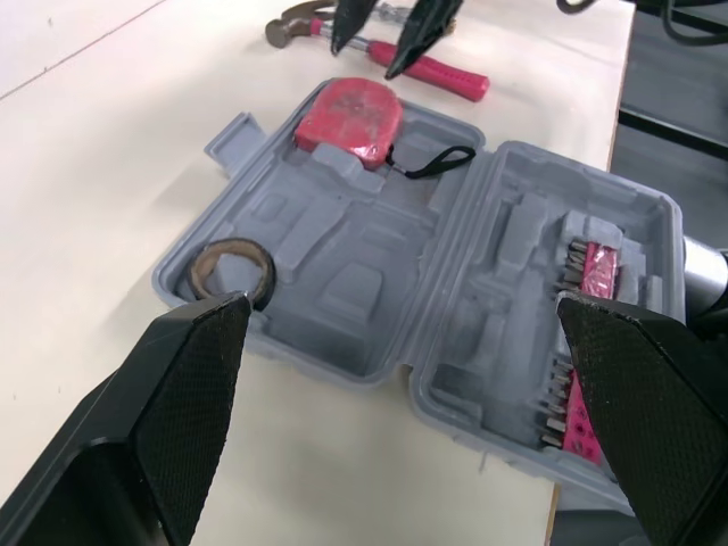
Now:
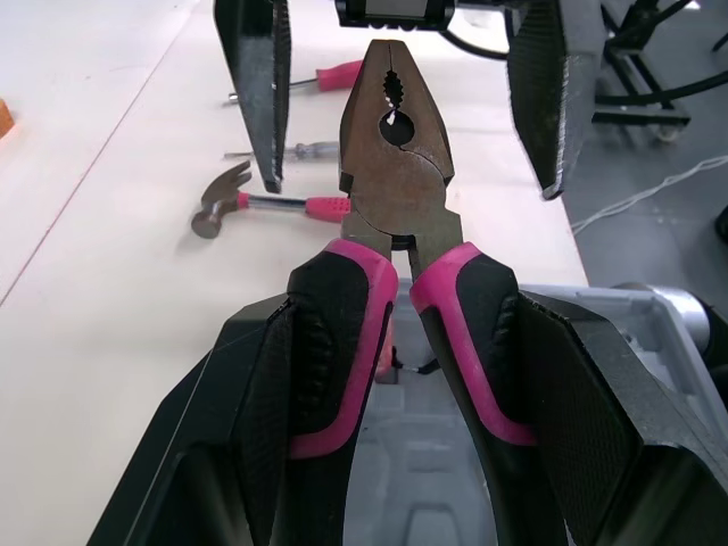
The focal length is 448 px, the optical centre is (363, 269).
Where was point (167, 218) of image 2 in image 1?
[249, 28]
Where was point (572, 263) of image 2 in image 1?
[598, 160]
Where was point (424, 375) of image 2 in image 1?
[410, 179]
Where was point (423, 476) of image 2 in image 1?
[373, 246]
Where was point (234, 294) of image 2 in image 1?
[279, 90]
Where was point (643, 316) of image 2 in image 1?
[645, 215]
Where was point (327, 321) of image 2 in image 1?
moved
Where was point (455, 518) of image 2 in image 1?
[385, 281]
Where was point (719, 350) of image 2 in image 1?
out of view
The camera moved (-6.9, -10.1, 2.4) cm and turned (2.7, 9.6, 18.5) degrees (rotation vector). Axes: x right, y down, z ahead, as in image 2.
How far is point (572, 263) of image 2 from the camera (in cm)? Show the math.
Same point in image 1: (598, 160)
Lens distortion: small
Corrected for the turn = (598, 160) rotated by (-2.7, -9.6, -18.5) degrees = (469, 136)
Parallax in y = 136 - 263 = -127 px
Pixels from centre = 136 - 269 = -133 px
Depth = (focal length * move down - pixels from centre * move ahead) / parallax = (448 * (-10.1) - (-133) * 2.4) / (-127) = (-4524.8 - (-319.2)) / (-127) = -4205.6 / (-127) = 33.1 cm
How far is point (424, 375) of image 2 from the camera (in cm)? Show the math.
Same point in image 1: (410, 179)
Lens distortion: small
Corrected for the turn = (410, 179) rotated by (-2.7, -9.6, -18.5) degrees = (309, 202)
Parallax in y = 202 - 375 = -173 px
Pixels from centre = 202 - 269 = -67 px
Depth = (focal length * move down - pixels from centre * move ahead) / parallax = (448 * (-10.1) - (-67) * 2.4) / (-173) = (-4524.8 - (-160.8)) / (-173) = -4364 / (-173) = 25.2 cm
